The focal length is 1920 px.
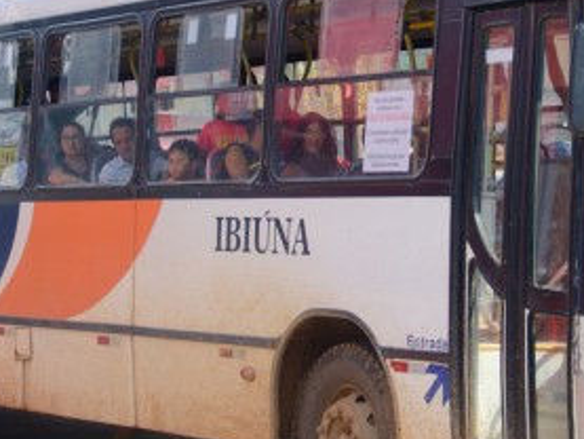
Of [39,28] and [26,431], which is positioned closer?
[39,28]

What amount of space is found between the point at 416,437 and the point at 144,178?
10.1ft

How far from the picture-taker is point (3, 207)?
1322cm

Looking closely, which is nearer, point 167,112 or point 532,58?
point 532,58

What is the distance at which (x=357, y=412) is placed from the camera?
32.5ft

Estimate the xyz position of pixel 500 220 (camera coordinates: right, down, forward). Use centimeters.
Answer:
(98, 1, 899)

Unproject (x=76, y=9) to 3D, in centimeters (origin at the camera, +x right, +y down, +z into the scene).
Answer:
(-141, -138, 1265)

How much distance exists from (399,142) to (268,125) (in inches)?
46.5

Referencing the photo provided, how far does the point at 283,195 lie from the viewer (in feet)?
34.3

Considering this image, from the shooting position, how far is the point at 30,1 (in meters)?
13.2

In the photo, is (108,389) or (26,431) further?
(26,431)

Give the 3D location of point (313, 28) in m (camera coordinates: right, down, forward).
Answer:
(0.11, -1.04, 10.43)

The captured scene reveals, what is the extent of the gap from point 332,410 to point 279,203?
1.19 meters

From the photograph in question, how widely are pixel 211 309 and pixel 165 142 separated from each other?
1.17 meters

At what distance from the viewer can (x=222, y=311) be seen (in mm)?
10919

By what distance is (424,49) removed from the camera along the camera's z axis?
9.59m

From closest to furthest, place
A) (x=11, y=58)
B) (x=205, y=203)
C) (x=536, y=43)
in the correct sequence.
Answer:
(x=536, y=43), (x=205, y=203), (x=11, y=58)

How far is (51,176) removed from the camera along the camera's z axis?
12.7 metres

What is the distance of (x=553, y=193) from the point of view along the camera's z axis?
8684 millimetres

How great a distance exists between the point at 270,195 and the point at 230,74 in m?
0.88

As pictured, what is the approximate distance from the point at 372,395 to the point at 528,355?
48.5 inches

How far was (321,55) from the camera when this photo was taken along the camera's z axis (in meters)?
10.3

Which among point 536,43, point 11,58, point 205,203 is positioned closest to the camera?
point 536,43
